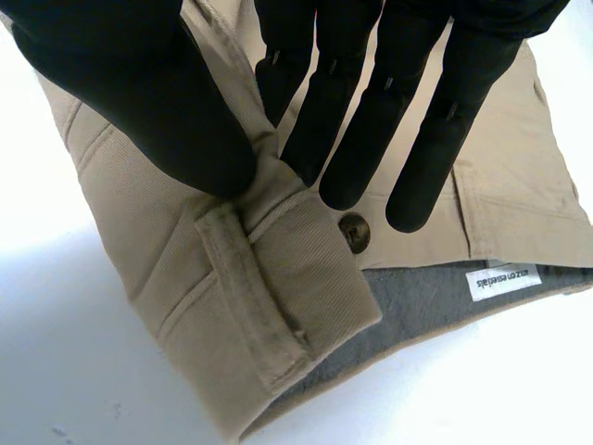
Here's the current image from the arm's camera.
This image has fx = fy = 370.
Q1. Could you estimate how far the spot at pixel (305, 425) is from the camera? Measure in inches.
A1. 6.2in.

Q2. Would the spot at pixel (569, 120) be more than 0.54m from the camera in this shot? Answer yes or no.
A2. No.

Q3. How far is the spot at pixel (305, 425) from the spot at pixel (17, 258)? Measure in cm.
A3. 13.3cm.

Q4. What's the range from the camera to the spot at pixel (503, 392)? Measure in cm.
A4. 20.1cm.

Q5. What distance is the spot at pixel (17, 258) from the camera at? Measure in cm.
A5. 13.4cm.

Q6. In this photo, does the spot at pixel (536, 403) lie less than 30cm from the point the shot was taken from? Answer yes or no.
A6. Yes.

